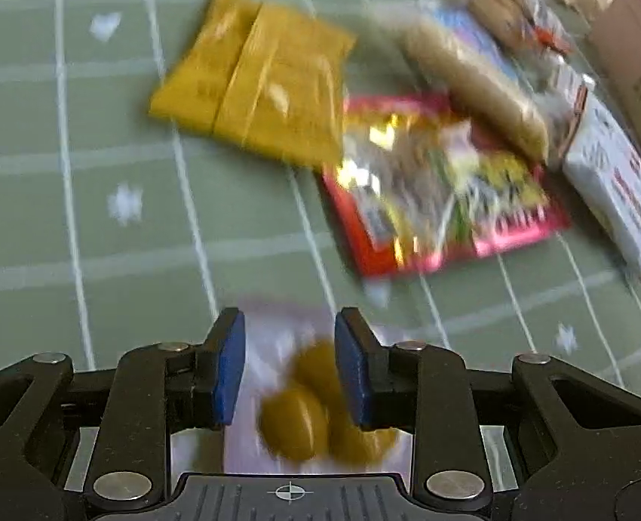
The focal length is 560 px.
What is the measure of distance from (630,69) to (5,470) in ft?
1.53

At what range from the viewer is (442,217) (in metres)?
0.25

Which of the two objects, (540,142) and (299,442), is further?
(540,142)

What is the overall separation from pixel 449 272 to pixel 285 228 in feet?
0.26

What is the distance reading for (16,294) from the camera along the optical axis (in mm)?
183

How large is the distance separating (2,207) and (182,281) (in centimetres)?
7.7

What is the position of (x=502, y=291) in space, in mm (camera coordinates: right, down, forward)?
(87, 16, 262)

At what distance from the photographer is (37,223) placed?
0.20 meters

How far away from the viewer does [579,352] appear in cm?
26.3

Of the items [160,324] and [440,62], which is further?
[440,62]

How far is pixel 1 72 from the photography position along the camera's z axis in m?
0.21

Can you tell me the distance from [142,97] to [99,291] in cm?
9.3

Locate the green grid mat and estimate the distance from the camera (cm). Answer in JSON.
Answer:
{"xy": [23, 141], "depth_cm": 20.7}

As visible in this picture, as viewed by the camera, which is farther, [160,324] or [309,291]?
[309,291]

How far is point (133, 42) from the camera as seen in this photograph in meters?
0.25

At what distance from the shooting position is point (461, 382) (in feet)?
0.30

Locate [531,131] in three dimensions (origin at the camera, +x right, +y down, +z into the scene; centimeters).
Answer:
(11.2, -6.6, 27.9)

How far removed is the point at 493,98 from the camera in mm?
279
